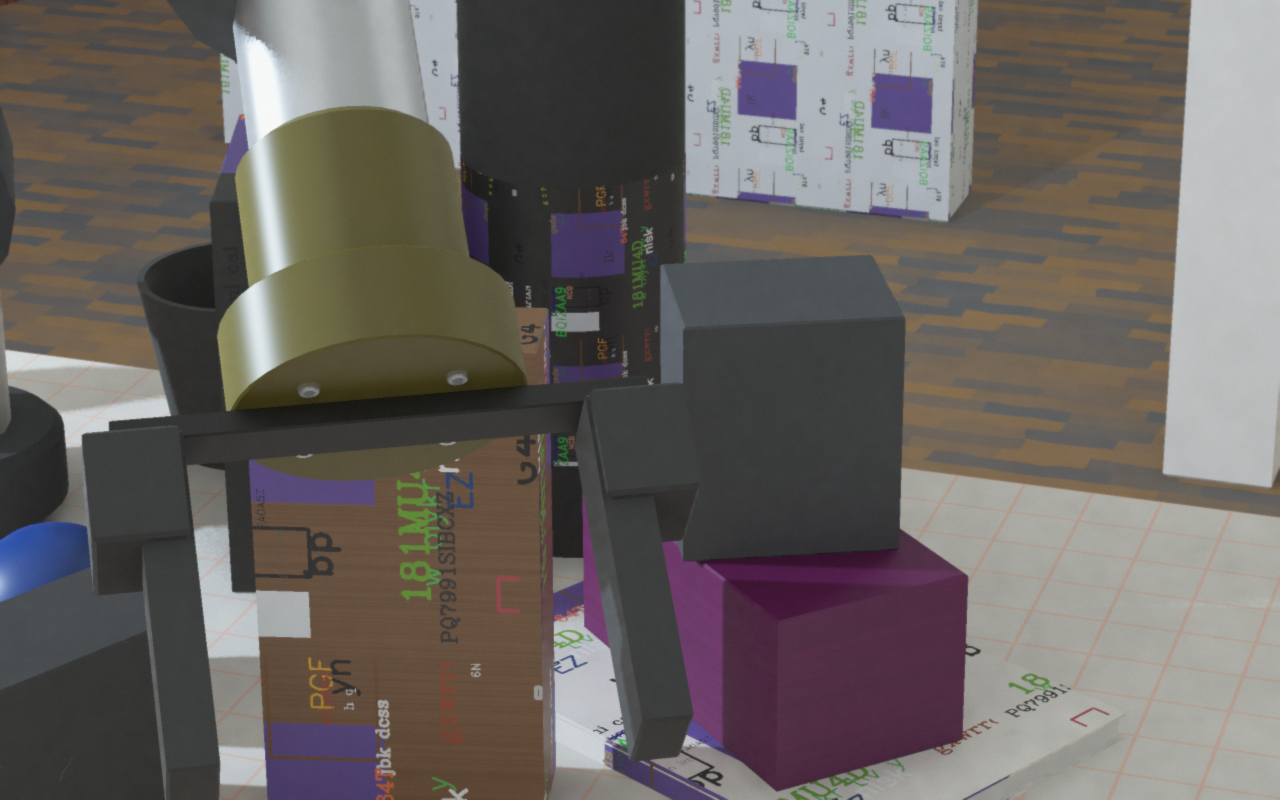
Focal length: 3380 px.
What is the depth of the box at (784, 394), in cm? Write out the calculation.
Real span ≈ 10.4 cm
Endpoints: (779, 259), (792, 555)
Span in the image = √((792 − 779)² + (555 − 259)²) = 296 px
Depth = focal length × real span ÷ span in the image = 3380 × 10.4 ÷ 296 = 118.8 cm
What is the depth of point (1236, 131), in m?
2.98
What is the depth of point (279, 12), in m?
0.81
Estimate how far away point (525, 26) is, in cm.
125.6
